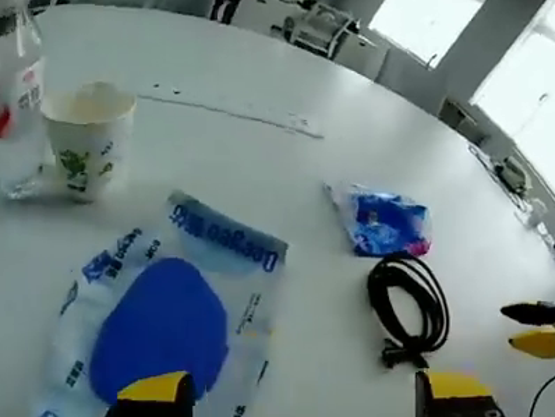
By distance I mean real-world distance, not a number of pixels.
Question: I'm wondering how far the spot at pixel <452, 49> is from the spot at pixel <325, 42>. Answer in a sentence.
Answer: As the crow flies, the spot at pixel <325, 42> to the spot at pixel <452, 49> is 135 centimetres.

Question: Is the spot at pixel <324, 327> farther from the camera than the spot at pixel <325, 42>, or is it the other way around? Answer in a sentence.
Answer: From the camera's viewpoint, the farther of the spot at pixel <324, 327> and the spot at pixel <325, 42> is the spot at pixel <325, 42>.

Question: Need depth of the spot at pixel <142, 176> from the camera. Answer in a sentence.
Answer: In camera coordinates, the spot at pixel <142, 176> has a depth of 25 centimetres.

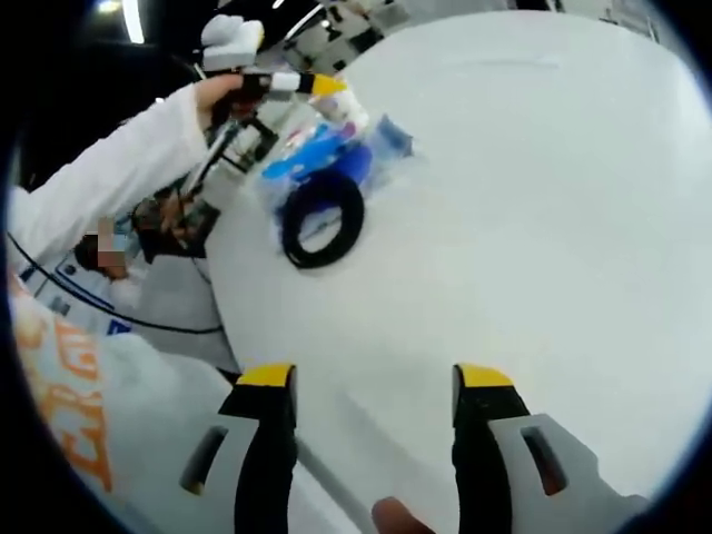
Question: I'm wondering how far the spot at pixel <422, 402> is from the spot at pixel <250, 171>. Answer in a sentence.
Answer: As the crow flies, the spot at pixel <250, 171> to the spot at pixel <422, 402> is 72 centimetres.

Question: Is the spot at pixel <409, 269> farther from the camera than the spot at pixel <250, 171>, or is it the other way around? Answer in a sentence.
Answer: From the camera's viewpoint, the farther of the spot at pixel <409, 269> and the spot at pixel <250, 171> is the spot at pixel <250, 171>.

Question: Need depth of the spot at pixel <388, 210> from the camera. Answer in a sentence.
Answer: In camera coordinates, the spot at pixel <388, 210> has a depth of 22 centimetres.

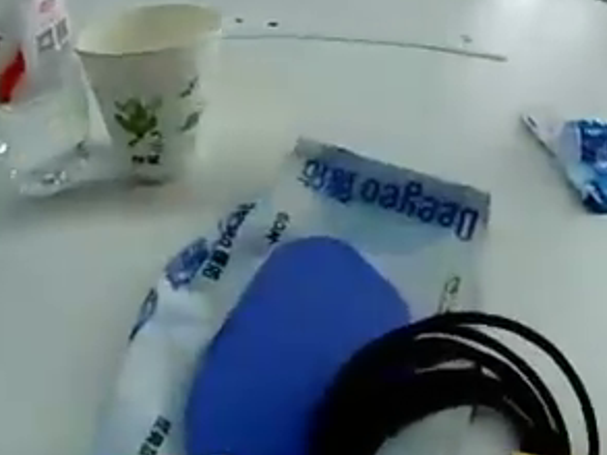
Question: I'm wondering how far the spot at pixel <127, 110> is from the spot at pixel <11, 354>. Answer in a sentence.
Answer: As the crow flies, the spot at pixel <11, 354> to the spot at pixel <127, 110> is 12 centimetres.

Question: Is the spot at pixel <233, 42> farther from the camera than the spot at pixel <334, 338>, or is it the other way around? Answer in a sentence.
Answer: From the camera's viewpoint, the farther of the spot at pixel <233, 42> and the spot at pixel <334, 338> is the spot at pixel <233, 42>.

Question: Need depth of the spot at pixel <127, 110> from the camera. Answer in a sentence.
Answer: In camera coordinates, the spot at pixel <127, 110> has a depth of 19 centimetres.

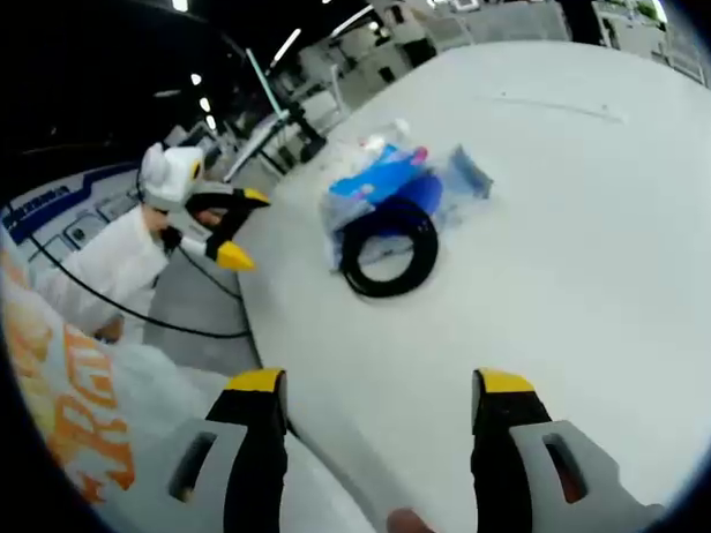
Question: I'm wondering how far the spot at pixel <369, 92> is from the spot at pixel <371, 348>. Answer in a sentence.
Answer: As the crow flies, the spot at pixel <371, 348> to the spot at pixel <369, 92> is 466 centimetres.

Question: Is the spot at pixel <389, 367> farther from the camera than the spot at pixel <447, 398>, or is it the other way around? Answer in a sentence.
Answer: From the camera's viewpoint, the farther of the spot at pixel <389, 367> and the spot at pixel <447, 398> is the spot at pixel <389, 367>.

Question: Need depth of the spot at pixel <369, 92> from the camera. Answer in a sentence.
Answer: In camera coordinates, the spot at pixel <369, 92> has a depth of 360 centimetres.

